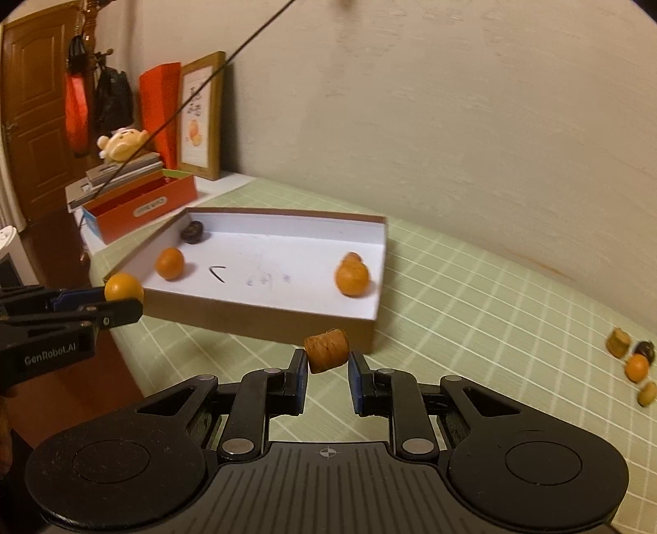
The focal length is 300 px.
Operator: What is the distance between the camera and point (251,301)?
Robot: The camera is 33.8cm from point (251,301).
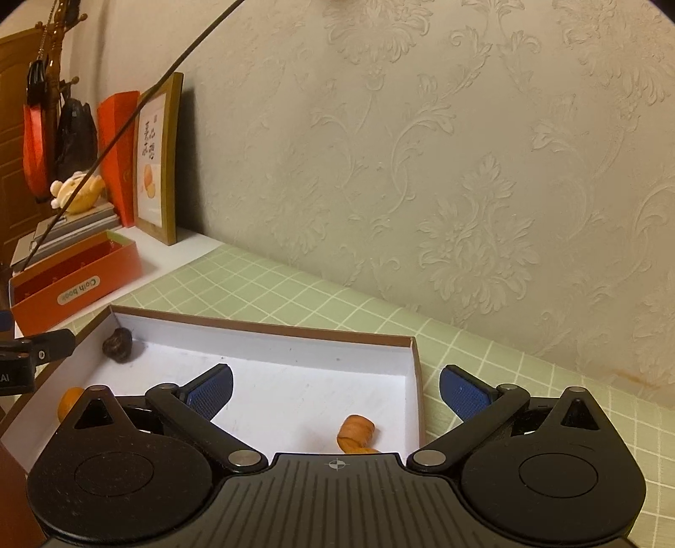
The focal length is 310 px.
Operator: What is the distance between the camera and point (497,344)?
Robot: The camera is 30.0cm from point (497,344).
